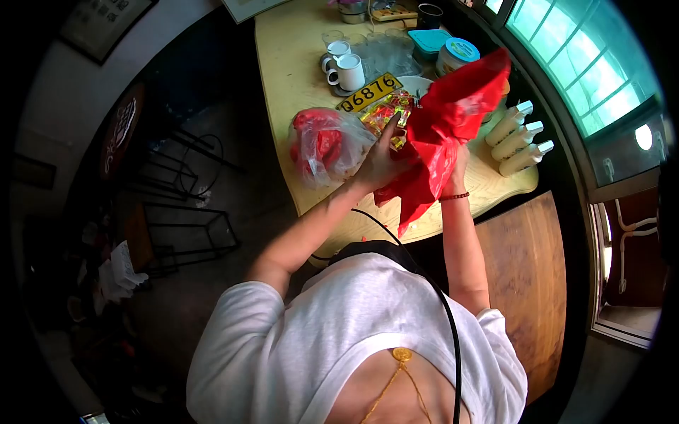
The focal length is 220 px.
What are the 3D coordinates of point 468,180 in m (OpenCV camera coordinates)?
(0.392, -0.092, 0.585)

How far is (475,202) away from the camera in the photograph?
572mm

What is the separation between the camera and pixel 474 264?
318 mm

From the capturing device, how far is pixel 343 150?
582mm

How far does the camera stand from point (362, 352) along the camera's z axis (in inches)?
6.92

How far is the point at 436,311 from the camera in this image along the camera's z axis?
22.6 cm

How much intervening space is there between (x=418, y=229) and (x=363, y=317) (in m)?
0.430

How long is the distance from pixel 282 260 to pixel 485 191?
610 mm

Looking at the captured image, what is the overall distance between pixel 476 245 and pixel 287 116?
694mm

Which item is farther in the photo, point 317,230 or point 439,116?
point 317,230

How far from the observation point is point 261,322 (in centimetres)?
20.6

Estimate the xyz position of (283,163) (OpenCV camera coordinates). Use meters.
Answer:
(-0.190, -0.154, 0.691)

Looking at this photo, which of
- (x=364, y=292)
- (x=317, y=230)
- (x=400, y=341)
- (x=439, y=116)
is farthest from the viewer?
(x=317, y=230)

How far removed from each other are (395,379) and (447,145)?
11.81 inches

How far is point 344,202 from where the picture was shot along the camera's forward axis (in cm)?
34.0

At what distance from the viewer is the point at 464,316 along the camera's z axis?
217 millimetres

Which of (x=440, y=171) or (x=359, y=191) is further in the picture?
(x=359, y=191)

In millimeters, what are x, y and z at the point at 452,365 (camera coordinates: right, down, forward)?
(116, 163, 162)

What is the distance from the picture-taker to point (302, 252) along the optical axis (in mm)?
348

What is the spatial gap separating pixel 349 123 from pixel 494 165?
0.492 meters

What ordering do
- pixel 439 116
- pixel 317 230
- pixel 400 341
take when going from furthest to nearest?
pixel 317 230
pixel 439 116
pixel 400 341

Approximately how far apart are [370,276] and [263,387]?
0.190m
